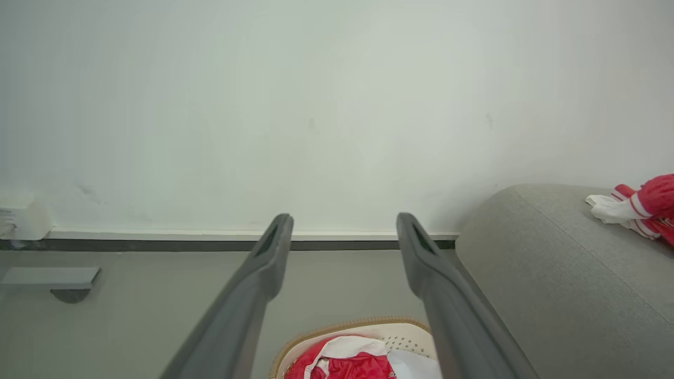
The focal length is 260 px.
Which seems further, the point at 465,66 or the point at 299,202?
the point at 299,202

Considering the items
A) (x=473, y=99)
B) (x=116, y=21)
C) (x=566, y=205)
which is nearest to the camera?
(x=116, y=21)

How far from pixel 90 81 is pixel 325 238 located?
1.961ft

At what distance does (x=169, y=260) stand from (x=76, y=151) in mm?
309

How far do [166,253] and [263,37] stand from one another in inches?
22.48

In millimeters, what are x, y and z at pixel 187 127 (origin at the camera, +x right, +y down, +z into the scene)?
(-300, -147, 508)

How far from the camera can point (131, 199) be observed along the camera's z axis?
1.876 feet

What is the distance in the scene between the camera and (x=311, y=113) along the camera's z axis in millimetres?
539

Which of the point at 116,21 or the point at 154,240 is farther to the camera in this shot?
the point at 154,240

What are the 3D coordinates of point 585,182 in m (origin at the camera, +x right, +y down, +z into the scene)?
(0.816, -0.060, 0.812)

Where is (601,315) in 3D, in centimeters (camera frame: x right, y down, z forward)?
(41.2, 18.0, 37.7)

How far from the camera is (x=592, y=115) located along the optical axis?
665 millimetres

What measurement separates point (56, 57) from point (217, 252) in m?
0.506

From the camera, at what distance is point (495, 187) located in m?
0.757

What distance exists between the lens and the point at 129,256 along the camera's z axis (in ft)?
2.069

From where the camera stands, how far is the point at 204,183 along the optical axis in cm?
58.4

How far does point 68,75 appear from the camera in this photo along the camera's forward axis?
0.420m

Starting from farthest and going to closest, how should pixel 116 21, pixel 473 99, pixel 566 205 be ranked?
pixel 473 99
pixel 566 205
pixel 116 21

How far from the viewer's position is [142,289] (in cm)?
57.0

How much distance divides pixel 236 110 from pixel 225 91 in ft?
0.126

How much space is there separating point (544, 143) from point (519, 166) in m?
0.083

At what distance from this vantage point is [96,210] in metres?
0.571
